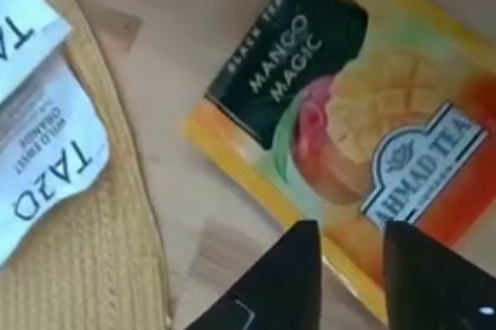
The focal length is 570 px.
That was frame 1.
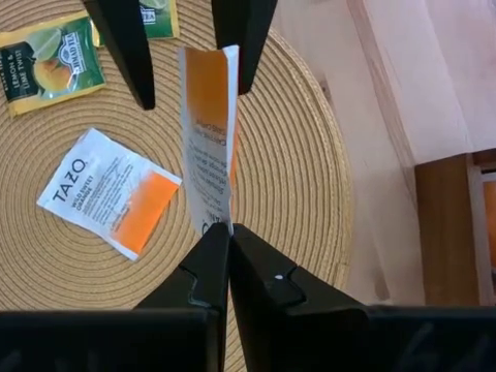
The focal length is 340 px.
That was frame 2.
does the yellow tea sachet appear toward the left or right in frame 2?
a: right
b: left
b: left

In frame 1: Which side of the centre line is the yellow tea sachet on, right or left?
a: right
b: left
a: right

